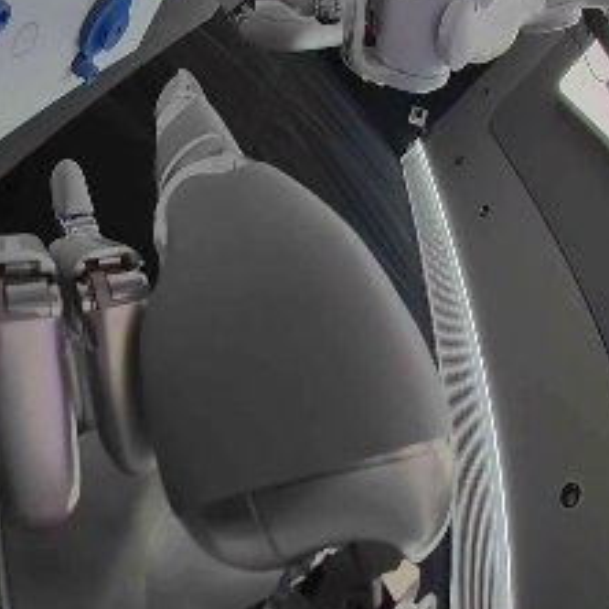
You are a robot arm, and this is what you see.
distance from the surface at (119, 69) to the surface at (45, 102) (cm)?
Roughly 18.3 centimeters in a straight line.
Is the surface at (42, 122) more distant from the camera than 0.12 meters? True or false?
True
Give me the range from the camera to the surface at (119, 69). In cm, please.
38.7 centimeters.
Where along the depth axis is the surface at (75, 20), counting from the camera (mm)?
The camera is 197 millimeters from the surface at (75, 20).
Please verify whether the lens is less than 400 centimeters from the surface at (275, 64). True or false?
True
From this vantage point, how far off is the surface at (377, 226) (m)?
2.049 meters, roughly.
